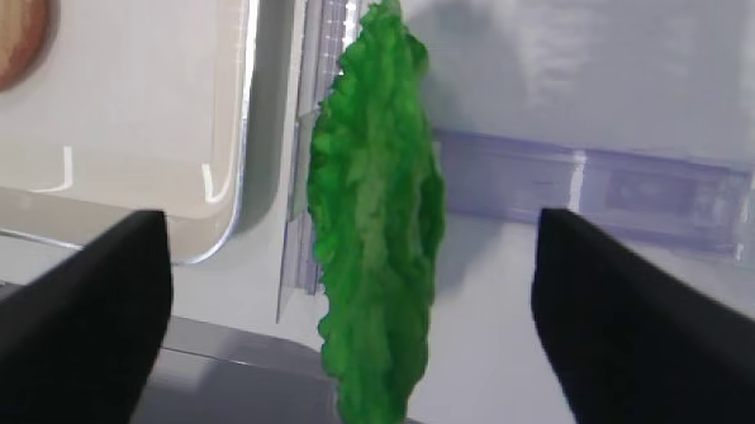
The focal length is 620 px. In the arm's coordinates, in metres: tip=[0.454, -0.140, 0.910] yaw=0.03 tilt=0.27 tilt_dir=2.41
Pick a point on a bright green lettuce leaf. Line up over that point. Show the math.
Bright green lettuce leaf: at (376, 189)
Going straight down, the gripper lands at: (376, 199)
Gap right in the picture ≈ 0.000 m
Gap up in the picture ≈ 0.002 m
Picture right, in the arm's axes = (cos(yaw), sin(yaw)) = (cos(0.03), sin(0.03)) = (1.000, 0.030)
Picture up, in the arm's axes = (-sin(yaw), cos(yaw)) = (-0.030, 1.000)
Move = gap right · picture right + gap up · picture up = 0.000 · (1.000, 0.030) + 0.002 · (-0.030, 1.000) = (0.000, 0.002) m
Target = tip + move = (0.454, -0.140) + (0.000, 0.002) = (0.454, -0.138) m
Length of the move = √(0.000² + 0.002²) = 0.002 m
Lined up before moving (within 0.02 m)? 0.002 < 0.02, so yes
